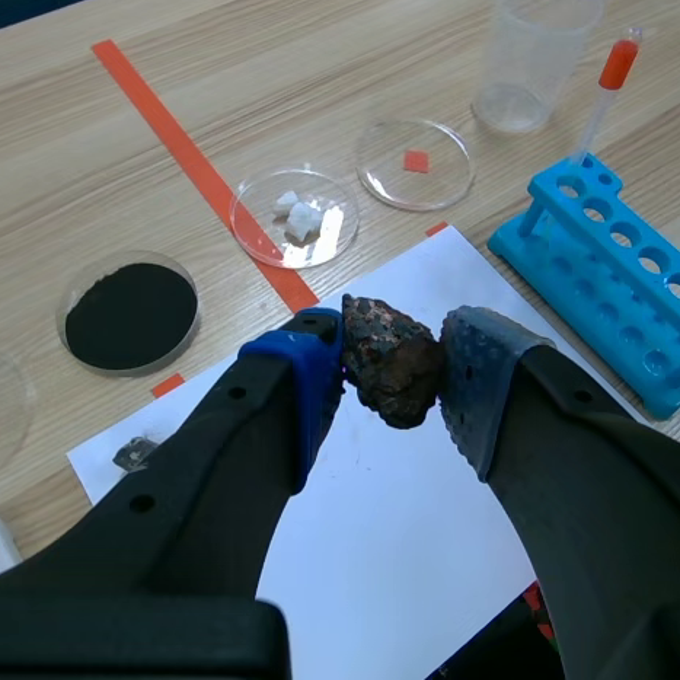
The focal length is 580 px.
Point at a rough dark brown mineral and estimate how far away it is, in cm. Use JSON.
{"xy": [390, 363], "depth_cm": 13.5}
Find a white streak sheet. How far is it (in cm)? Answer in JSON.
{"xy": [398, 522], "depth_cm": 31.8}
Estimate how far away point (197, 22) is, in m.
0.51
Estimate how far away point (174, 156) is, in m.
0.44
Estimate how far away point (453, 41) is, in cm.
51.9
